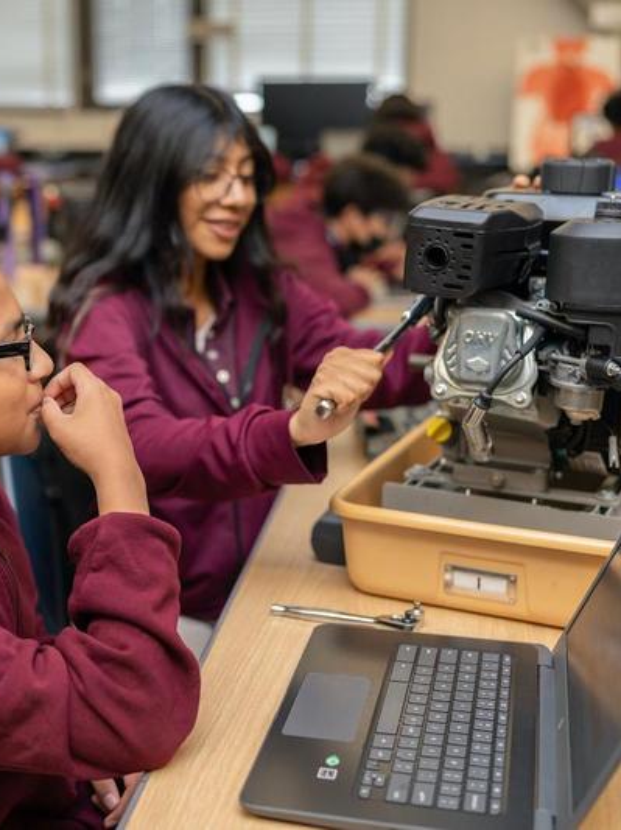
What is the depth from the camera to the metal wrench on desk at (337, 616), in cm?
131.4
